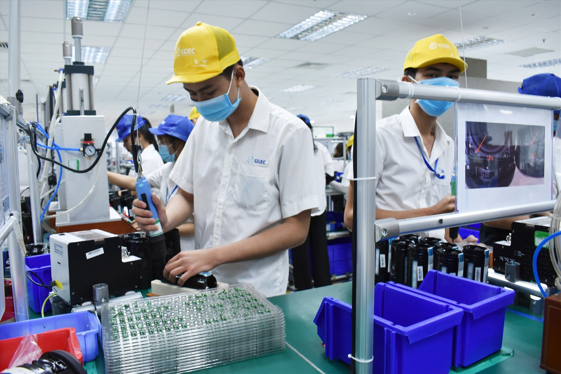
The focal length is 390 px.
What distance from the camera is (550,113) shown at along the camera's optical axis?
3.30 feet

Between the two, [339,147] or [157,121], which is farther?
[157,121]

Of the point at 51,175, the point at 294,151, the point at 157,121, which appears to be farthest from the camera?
the point at 157,121

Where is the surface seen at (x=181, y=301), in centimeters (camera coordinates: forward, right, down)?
(98, -25, 29)

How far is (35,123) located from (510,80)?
1107cm

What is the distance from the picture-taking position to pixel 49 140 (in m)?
1.84

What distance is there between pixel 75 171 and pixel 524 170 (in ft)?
4.86

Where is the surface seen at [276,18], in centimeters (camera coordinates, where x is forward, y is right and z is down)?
(512, -5, -221)

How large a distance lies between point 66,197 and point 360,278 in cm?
151

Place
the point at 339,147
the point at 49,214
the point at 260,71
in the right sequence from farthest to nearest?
the point at 260,71 → the point at 339,147 → the point at 49,214

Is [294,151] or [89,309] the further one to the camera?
[294,151]

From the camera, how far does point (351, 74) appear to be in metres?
8.67

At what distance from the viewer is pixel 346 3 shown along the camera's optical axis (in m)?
4.70

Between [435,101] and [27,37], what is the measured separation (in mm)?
5893

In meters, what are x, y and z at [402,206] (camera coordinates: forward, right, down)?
(1.62, 0.51, 0.08)

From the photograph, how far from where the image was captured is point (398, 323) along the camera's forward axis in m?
0.92

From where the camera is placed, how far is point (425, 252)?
3.67 ft

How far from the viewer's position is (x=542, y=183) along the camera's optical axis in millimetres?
1025

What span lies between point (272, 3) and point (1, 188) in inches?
174

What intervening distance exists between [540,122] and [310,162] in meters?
0.67

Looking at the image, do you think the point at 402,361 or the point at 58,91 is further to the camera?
the point at 58,91

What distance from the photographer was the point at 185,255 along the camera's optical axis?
1166 mm

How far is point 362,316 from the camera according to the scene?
0.66 metres
